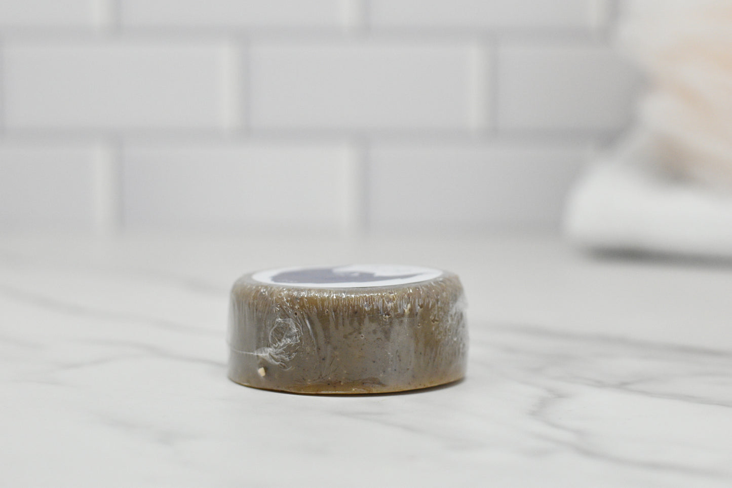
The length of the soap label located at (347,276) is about 58 mm.
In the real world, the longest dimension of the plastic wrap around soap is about 68 mm.
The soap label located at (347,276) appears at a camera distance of 394 mm.
